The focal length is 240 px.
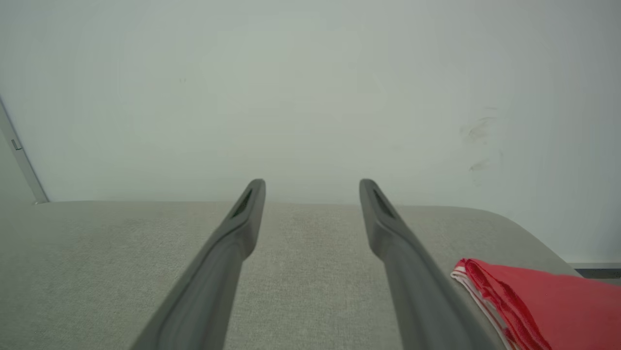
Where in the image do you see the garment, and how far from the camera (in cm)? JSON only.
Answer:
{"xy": [543, 306], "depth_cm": 20.4}

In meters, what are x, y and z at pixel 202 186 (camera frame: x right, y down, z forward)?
(-0.320, 0.045, 0.713)

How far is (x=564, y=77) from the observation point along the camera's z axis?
1.654ft

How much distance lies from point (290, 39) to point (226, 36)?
159mm

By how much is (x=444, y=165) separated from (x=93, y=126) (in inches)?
39.67

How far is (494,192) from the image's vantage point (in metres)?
0.612

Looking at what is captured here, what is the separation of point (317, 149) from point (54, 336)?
21.63 inches

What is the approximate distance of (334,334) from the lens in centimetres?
22.7

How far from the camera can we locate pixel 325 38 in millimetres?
544

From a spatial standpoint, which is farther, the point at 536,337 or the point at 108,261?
the point at 108,261

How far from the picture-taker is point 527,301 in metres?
0.205

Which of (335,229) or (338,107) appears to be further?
(338,107)

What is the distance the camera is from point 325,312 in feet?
0.813

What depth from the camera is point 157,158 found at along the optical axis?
703 mm

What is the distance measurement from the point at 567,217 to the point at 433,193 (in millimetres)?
379

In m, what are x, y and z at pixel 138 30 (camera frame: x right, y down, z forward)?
(-0.431, -0.358, 0.586)

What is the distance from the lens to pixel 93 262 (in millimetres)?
325

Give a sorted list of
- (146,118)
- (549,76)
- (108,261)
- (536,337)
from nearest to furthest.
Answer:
(536,337) → (108,261) → (549,76) → (146,118)
